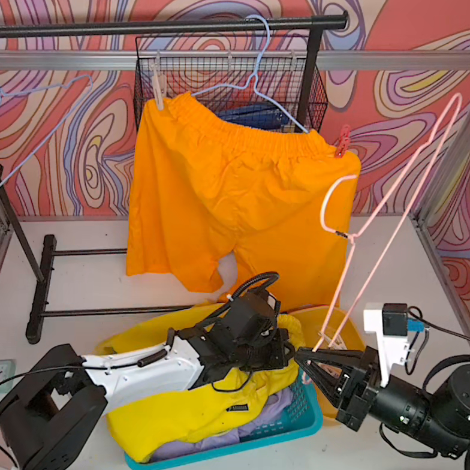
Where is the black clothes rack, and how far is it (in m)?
(45, 310), 1.043 m
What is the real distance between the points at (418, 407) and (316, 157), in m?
0.391
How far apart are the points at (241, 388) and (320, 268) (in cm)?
28.4
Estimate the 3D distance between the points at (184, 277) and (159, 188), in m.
0.256
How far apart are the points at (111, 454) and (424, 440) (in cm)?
48.0
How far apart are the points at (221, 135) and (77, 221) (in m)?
0.637
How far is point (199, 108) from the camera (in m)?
0.758
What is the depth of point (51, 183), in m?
1.175
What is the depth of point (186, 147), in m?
0.766
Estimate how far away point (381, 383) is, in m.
0.503
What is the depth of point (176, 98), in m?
0.757
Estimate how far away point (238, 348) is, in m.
0.659
